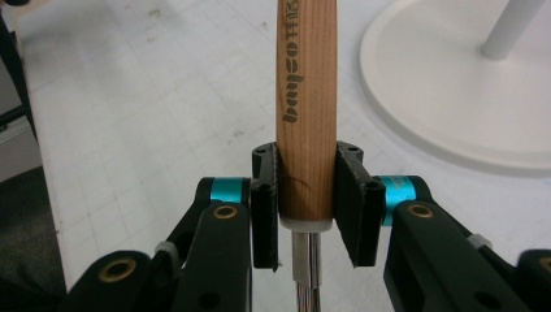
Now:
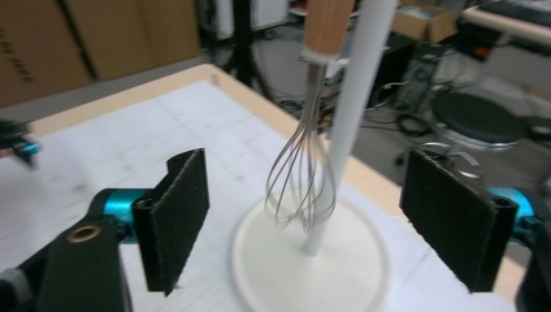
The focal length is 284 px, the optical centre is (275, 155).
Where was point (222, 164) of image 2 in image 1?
out of view
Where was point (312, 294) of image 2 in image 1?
[511, 105]
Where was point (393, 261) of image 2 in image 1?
out of view
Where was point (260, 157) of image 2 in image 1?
out of view
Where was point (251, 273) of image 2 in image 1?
[397, 81]
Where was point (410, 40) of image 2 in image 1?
out of view
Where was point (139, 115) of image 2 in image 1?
out of view
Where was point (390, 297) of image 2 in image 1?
out of view
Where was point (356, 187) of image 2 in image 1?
out of view
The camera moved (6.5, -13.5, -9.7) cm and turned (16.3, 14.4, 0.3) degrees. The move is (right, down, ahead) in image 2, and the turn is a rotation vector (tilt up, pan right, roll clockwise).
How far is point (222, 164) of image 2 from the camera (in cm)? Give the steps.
Same point in image 1: out of view, so can't triangulate
Estimated depth ~ 49.5 cm
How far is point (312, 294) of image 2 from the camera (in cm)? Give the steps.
Same point in image 1: (511, 105)
Lens distortion: small
With the camera's turn undone = (511, 105) rotated by (-16.3, -14.4, -0.3) degrees = (408, 187)
Parallax in y = 187 - 294 = -107 px
Pixels from centre = 187 - 155 = 32 px
Depth = (focal length * move down - pixels from centre * move ahead) / parallax = (284 * (-13.5) - 32 * (-9.7)) / (-107) = (-3834 - (-310.4)) / (-107) = -3523.6 / (-107) = 32.9 cm
